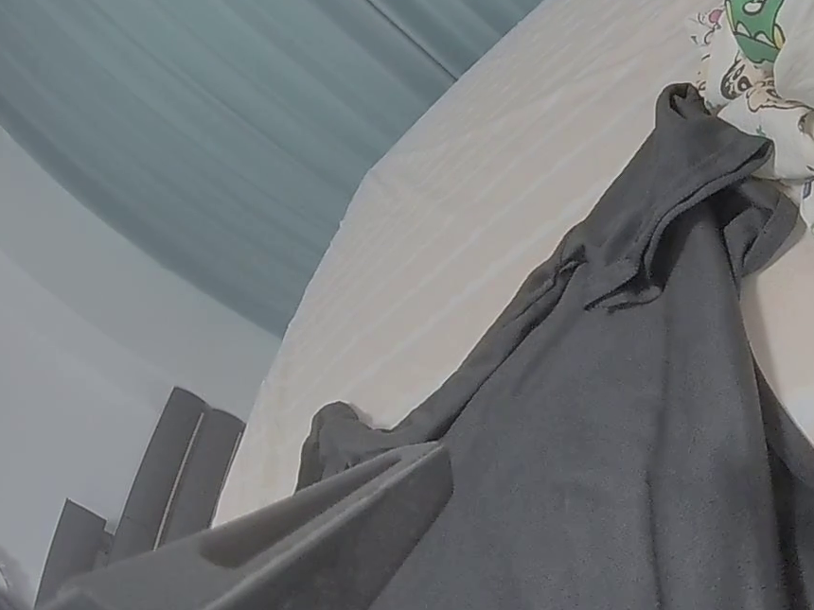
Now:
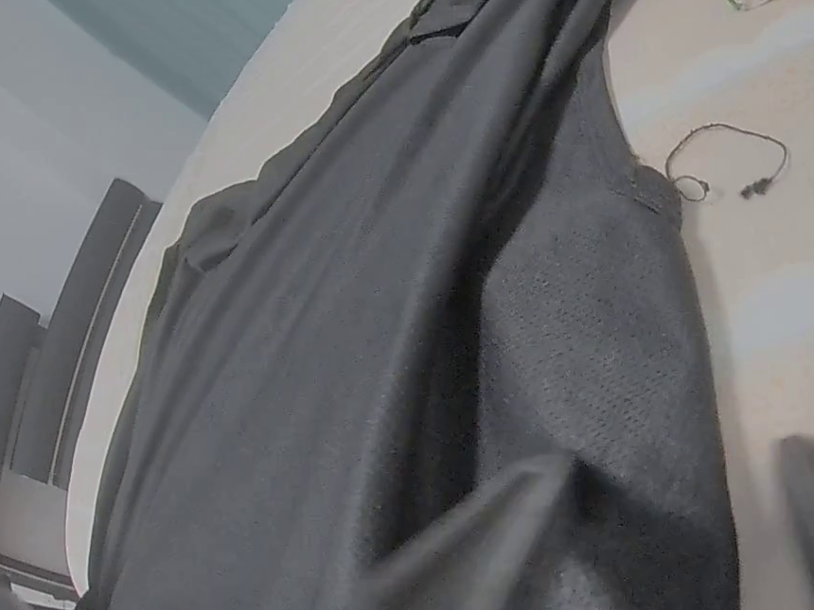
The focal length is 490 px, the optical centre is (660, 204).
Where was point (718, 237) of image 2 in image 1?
out of view
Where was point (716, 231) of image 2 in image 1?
out of view
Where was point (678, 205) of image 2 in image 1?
out of view
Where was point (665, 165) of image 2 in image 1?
out of view
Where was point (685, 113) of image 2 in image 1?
out of view
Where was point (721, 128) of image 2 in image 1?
out of view
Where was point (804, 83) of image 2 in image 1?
out of view
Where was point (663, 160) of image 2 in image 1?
out of view
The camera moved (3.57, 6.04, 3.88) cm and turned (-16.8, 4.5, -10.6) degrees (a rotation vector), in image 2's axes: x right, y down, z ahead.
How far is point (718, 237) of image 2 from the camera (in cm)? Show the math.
In image 1: out of view, so can't triangulate
Depth by eye ≈ 11.4 cm
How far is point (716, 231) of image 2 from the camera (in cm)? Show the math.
In image 1: out of view, so can't triangulate
Depth by eye ≈ 11.5 cm
